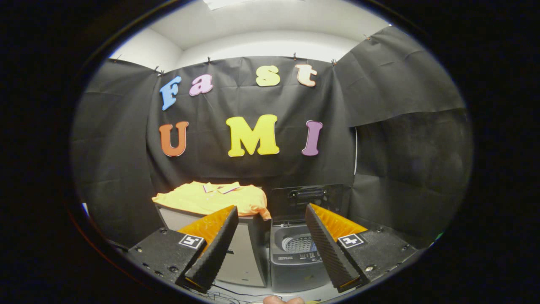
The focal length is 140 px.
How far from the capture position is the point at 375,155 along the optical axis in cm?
72.2

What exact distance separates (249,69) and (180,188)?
103.5cm

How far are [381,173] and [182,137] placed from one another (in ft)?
4.691

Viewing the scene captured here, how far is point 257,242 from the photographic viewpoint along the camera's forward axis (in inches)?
15.46

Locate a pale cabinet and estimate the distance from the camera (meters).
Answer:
[240, 253], 0.335 meters

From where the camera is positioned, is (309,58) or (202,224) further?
(309,58)

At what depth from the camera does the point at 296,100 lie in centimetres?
88.5

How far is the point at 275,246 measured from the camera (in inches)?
17.11

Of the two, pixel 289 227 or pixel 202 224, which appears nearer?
pixel 202 224

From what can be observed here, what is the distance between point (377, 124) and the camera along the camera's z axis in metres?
0.687

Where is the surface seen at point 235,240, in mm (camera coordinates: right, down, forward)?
(-121, 311, 333)

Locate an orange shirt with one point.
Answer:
[213,198]

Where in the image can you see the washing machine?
(295,261)

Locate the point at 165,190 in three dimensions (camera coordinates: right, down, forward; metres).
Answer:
(-0.961, 0.369, 0.863)

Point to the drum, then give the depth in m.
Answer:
[299, 244], 0.506 m

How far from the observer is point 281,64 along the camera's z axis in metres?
0.874

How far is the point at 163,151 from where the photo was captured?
2.787ft

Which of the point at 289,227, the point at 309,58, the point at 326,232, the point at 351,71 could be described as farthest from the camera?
the point at 309,58

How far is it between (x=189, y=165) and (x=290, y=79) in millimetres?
1078

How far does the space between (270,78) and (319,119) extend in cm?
52.1

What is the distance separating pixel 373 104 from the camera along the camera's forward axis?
23.68 inches
